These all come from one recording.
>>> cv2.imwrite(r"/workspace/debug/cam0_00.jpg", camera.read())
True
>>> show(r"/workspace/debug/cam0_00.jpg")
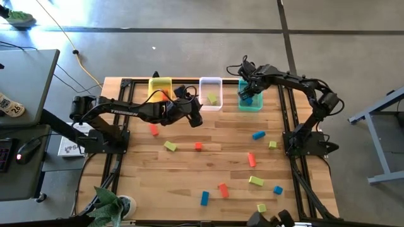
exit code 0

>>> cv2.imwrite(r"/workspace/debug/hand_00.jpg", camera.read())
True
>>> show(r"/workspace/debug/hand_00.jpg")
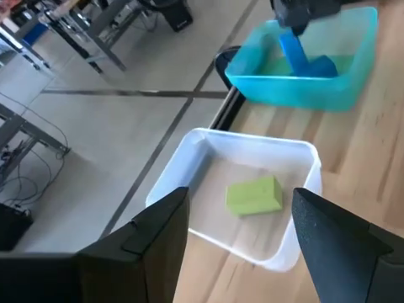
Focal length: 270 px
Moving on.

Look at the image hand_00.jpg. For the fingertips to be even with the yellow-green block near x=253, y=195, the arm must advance 18.3 centimeters.
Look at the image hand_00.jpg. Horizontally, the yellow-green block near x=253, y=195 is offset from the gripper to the right.
